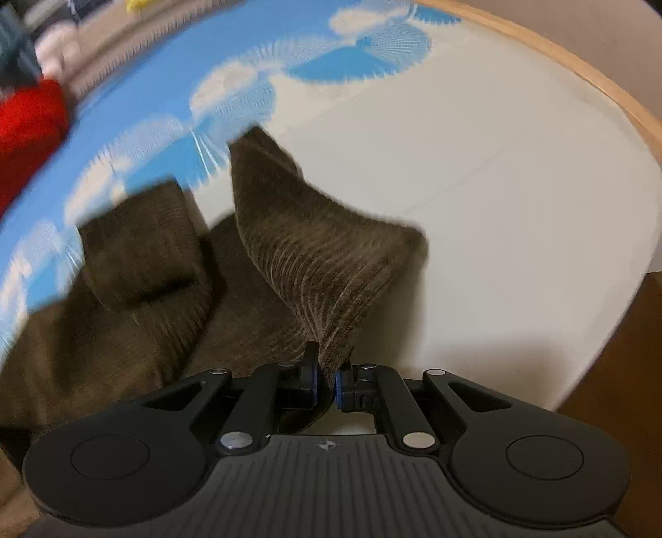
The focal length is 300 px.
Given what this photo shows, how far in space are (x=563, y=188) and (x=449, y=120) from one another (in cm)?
15.0

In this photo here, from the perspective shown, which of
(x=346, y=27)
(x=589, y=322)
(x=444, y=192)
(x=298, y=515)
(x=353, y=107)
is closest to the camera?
(x=298, y=515)

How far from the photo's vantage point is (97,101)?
0.65 m

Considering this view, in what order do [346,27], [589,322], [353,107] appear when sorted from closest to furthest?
1. [589,322]
2. [353,107]
3. [346,27]

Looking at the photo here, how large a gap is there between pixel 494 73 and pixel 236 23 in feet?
2.39

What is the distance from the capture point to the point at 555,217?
0.767 feet

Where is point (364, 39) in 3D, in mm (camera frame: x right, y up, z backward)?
(65, 413, -420)

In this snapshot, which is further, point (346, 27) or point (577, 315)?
point (346, 27)

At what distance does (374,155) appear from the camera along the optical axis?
0.30m

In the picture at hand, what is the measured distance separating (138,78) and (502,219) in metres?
0.93

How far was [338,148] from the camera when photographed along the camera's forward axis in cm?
31.6

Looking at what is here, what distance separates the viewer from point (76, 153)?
1.666 feet

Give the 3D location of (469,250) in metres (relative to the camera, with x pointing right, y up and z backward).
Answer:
(0.119, 0.024, -0.242)

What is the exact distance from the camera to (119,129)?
482mm

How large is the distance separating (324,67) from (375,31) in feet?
0.52

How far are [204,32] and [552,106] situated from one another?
92.2cm

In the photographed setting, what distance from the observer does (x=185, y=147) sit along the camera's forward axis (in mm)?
382

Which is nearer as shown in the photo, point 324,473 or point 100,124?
point 324,473

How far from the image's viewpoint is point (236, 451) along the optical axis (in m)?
0.05

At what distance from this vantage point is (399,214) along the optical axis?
26.7 centimetres

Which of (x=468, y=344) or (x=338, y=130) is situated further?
(x=338, y=130)

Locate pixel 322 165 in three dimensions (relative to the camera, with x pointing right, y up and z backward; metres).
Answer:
(-0.004, 0.118, -0.309)

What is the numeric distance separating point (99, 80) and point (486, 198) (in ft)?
4.42
